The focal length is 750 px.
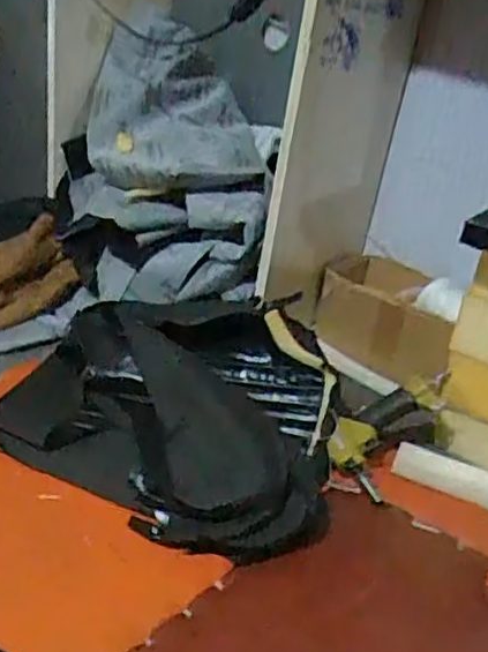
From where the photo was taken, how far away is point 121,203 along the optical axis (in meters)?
1.27

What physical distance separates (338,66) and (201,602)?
0.85 m

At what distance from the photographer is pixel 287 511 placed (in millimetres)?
911

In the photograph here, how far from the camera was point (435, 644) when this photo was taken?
789mm

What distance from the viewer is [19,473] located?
0.92 metres

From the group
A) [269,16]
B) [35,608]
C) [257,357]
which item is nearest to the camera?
[35,608]

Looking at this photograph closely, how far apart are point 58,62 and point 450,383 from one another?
0.85 m

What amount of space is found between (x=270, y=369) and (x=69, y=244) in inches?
17.72

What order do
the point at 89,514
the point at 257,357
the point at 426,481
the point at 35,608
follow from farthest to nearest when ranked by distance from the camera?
the point at 257,357 → the point at 426,481 → the point at 89,514 → the point at 35,608

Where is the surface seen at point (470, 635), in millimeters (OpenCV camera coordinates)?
(247, 338, 804)

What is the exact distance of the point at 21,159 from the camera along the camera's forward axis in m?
1.46

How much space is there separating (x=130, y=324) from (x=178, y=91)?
1.684 feet

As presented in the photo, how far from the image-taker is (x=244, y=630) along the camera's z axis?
2.498ft

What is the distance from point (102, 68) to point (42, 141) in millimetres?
208

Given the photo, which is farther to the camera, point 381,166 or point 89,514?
point 381,166

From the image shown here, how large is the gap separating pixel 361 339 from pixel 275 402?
373 mm

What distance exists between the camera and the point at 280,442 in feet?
3.35

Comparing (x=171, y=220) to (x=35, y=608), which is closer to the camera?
(x=35, y=608)

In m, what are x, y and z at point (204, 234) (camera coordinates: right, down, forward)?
(-0.063, -0.140, 1.198)

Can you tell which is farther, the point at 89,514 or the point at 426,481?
the point at 426,481

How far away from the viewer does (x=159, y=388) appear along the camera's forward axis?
1.05 meters

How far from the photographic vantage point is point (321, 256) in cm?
142.5

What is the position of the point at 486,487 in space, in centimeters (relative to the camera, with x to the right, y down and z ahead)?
(31.9, 21.6, 99.9)
